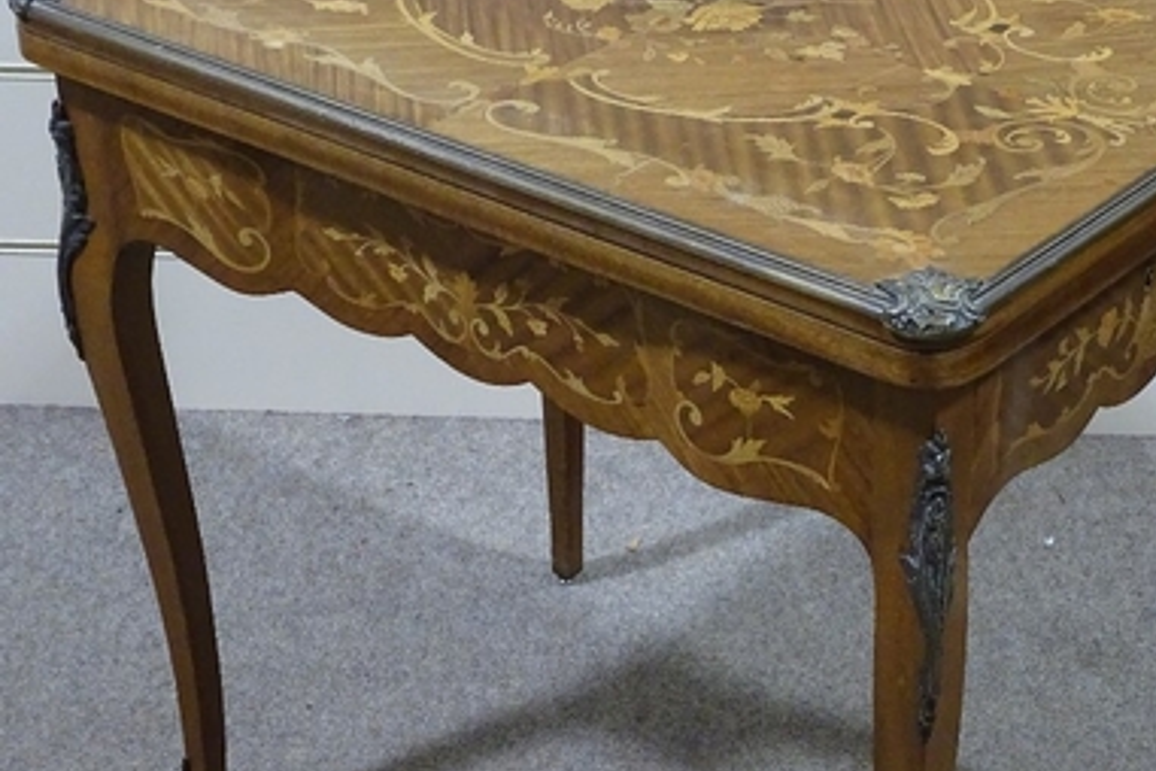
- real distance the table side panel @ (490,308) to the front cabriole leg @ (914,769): 1.4 ft
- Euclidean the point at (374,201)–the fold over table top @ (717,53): 0.8 ft
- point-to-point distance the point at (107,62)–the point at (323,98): 0.6 ft
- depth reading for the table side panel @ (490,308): 7.4 ft
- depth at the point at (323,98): 7.3 ft
